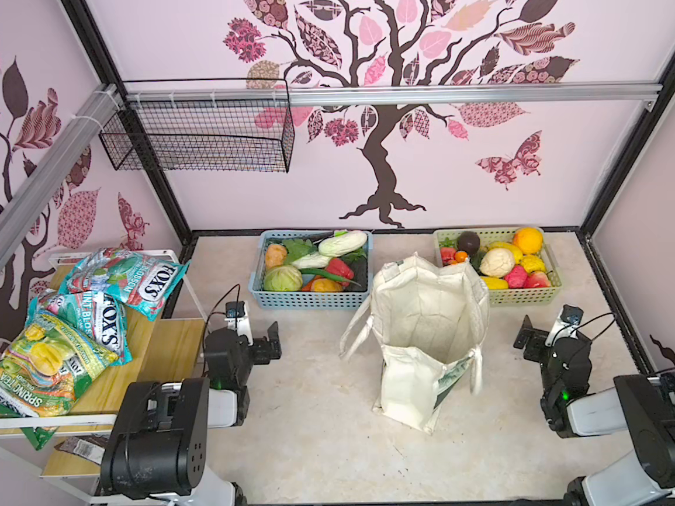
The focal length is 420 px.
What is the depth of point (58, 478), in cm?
67.5
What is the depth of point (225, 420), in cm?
66.1
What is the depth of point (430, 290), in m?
0.96
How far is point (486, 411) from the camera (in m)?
0.90
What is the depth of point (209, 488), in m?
0.58
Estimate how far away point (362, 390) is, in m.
0.93
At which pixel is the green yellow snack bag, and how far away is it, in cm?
(52, 358), 55.0 cm
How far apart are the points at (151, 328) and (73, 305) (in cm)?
10.3
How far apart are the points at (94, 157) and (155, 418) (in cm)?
60.2
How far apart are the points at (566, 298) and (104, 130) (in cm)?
111.0
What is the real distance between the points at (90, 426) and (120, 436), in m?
0.11
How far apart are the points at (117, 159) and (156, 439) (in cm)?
64.5
